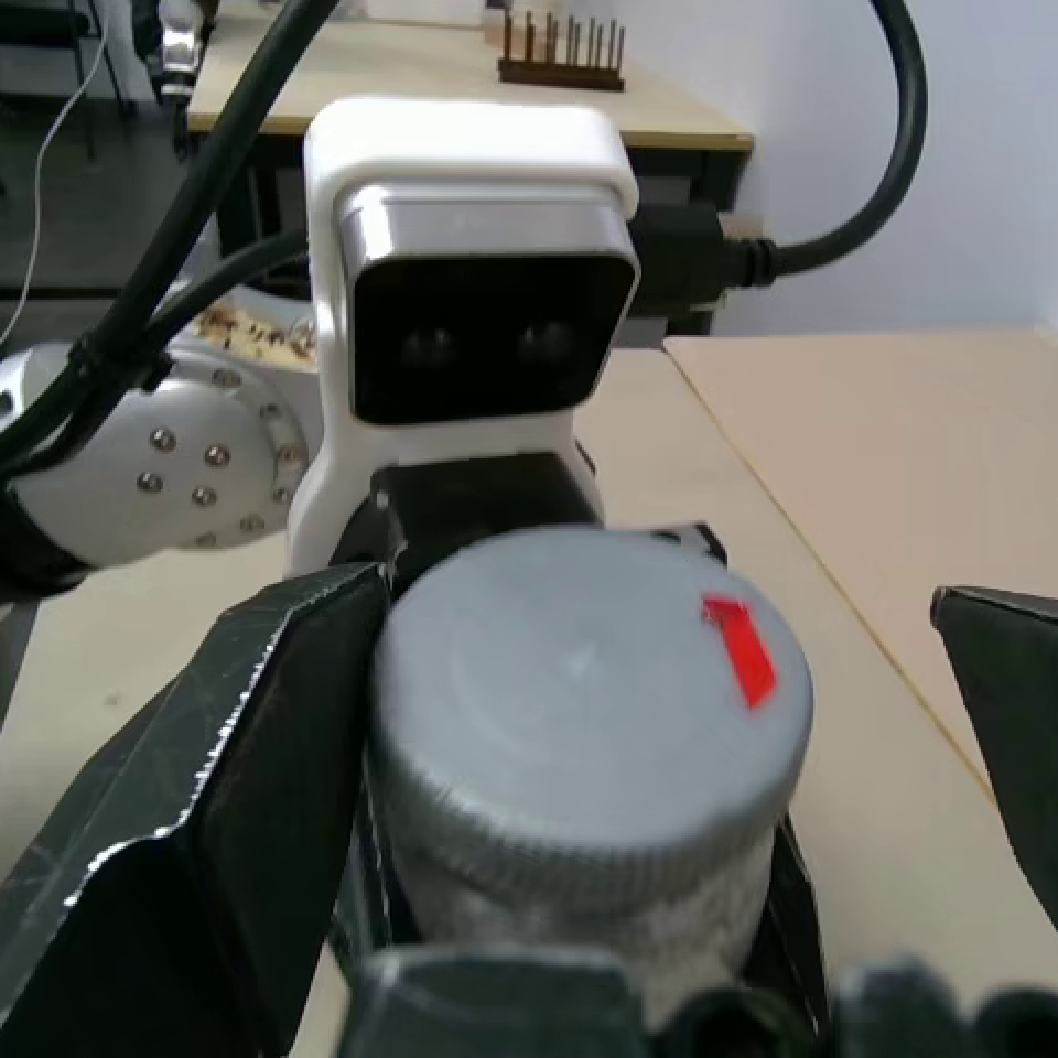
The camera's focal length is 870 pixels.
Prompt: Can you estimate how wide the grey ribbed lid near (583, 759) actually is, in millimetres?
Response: Around 43 millimetres across.

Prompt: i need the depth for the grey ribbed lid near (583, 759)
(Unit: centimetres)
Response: 7.9 centimetres from the camera.

